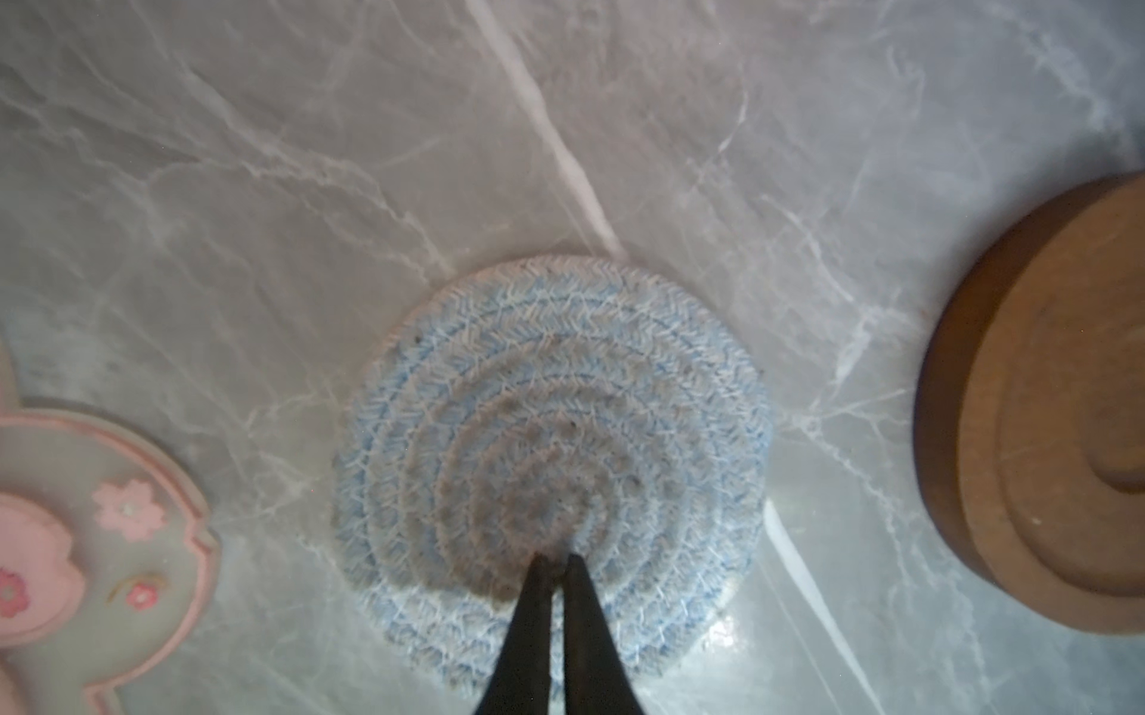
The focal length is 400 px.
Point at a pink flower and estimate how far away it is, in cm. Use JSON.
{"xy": [129, 515], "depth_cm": 9.5}
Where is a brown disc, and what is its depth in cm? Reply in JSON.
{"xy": [1031, 383], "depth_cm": 9.4}
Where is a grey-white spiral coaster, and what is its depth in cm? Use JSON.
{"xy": [558, 410], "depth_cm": 9.5}
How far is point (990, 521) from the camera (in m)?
0.096
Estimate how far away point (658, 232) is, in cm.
9.4
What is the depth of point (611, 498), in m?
0.097
